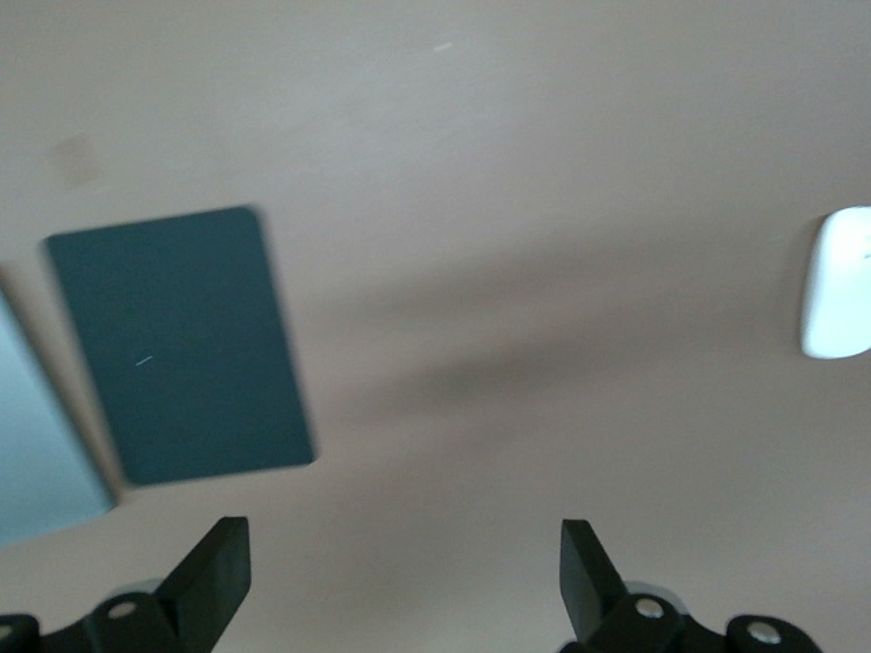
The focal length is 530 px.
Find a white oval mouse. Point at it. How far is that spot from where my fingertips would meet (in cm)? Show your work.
Where the fingertips would meet: pixel (406, 531), depth: about 16.4 cm
White oval mouse: pixel (836, 320), depth: about 39.6 cm
Forward = object depth - fingertip depth = 39.6 - 16.4 = 23.2 cm
Right of the fingertips: about 31.1 cm
Down from the fingertips: about -7.1 cm
Total distance = sqrt(forward^2 + right^2 + down^2) = sqrt(23.2^2 + 31.1^2 + (-7.1)^2) = 39.4 cm
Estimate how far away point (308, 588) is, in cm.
45.7
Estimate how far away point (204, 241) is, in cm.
37.9
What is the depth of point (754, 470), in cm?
43.4
